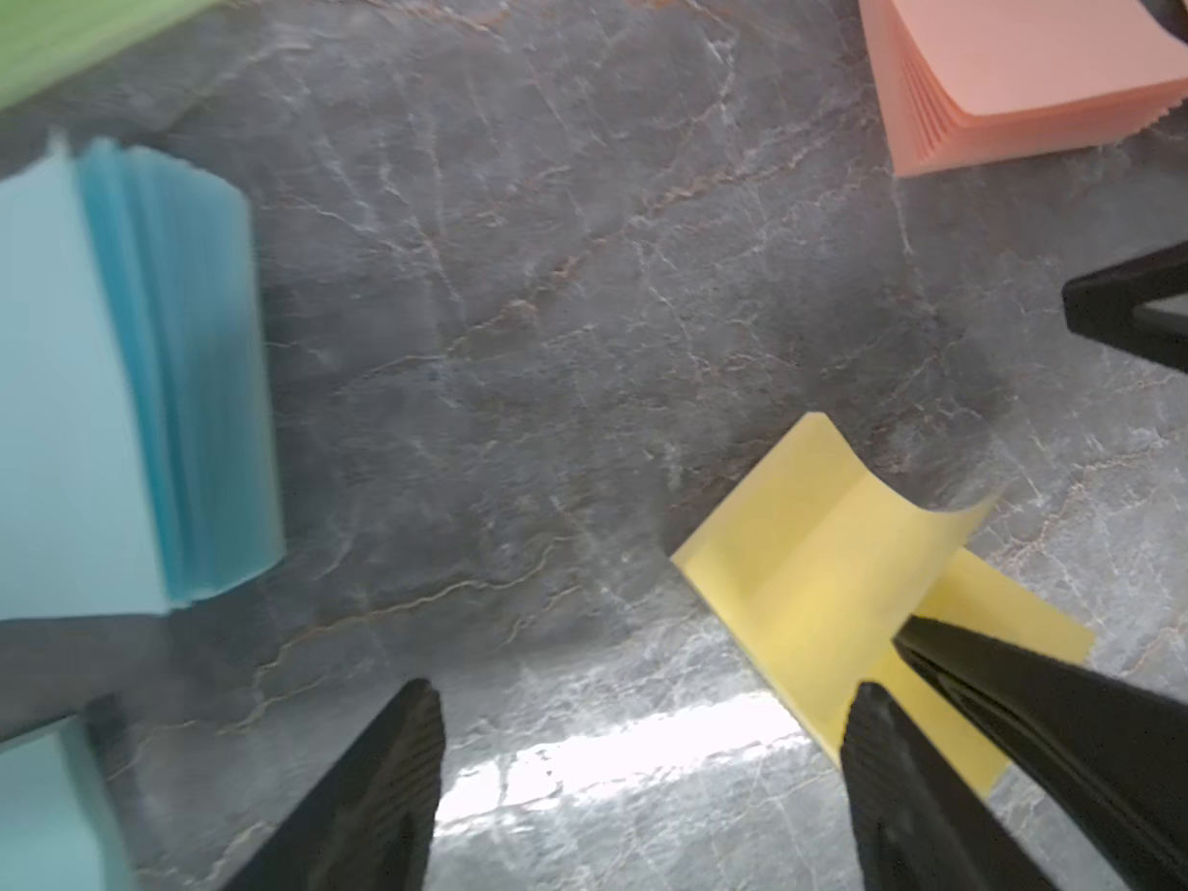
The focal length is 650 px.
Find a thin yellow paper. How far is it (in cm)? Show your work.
Pixel: (814, 560)
Opposite edges: (792, 710), (992, 503)
Span in pixels = sqrt((992 - 792)^2 + (710 - 503)^2) = 288 px
True span ≈ 6.9 cm
Distance = focal length * true span / span in pixels = 650 * 6.9 / 288 = 15.6 cm
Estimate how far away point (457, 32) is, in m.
0.16
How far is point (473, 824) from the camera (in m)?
0.15
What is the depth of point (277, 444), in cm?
14.4
